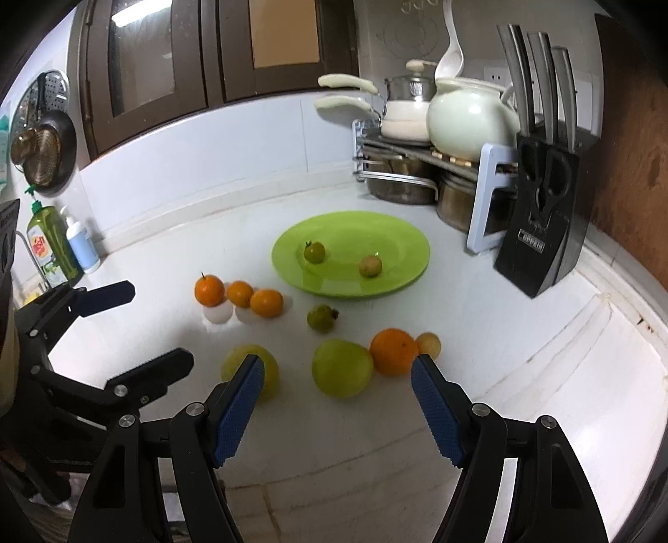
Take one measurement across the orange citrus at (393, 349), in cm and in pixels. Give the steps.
Real size: about 4.0 cm
Edges: (387, 328), (402, 374)
Apparent size = sqrt((402 - 387)^2 + (374 - 328)^2) = 48 px
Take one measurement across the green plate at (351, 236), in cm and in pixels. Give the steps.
Real size: about 21.3 cm
Edges: (272, 254), (429, 254)
Apparent size = 429 - 272 = 157 px
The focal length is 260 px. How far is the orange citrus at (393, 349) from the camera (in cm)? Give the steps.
Depth = focal length * real size / apparent size = 260 * 4.0 / 48 = 21.7 cm
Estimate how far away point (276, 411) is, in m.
0.193
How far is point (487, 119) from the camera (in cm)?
24.3
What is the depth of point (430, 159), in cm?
34.5
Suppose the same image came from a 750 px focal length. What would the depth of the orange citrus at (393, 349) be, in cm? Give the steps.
Depth = focal length * real size / apparent size = 750 * 4.0 / 48 = 62.5 cm
